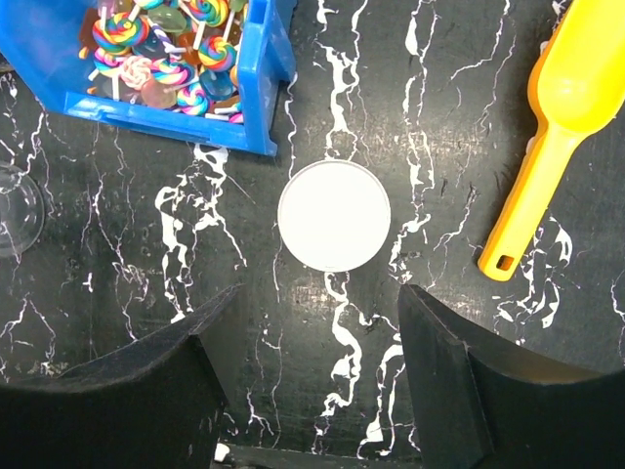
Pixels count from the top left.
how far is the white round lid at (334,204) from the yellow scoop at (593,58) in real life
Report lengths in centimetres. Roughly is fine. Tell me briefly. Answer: Approximately 20 cm.
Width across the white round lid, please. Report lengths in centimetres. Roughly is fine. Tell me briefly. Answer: Around 9 cm across.
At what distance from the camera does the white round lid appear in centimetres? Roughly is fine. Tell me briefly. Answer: Maybe 33 cm.
